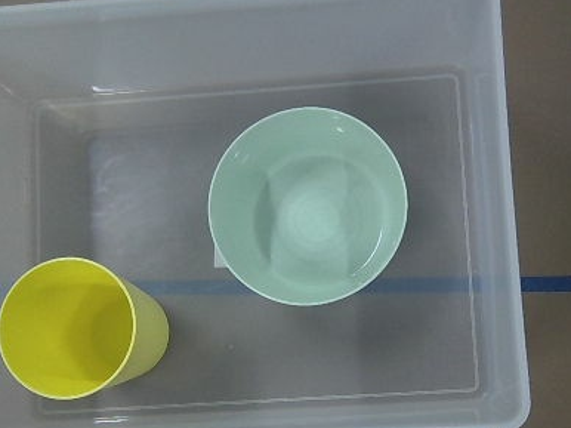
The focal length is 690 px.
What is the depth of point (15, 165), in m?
0.454
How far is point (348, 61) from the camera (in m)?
0.454
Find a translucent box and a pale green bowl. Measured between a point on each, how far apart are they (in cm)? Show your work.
Translucent box: at (73, 125), depth ~ 46.9 cm
Pale green bowl: at (306, 191), depth ~ 45.4 cm
Offset across the image ~ 16.8 cm
Depth offset = 46.9 - 45.4 = 1.5 cm
Distance = sqrt(offset across the image**2 + depth offset**2) = sqrt(16.8**2 + 1.5**2) = 16.9 cm
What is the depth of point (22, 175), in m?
0.460
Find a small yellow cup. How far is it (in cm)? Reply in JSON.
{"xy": [79, 332], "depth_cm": 43.2}
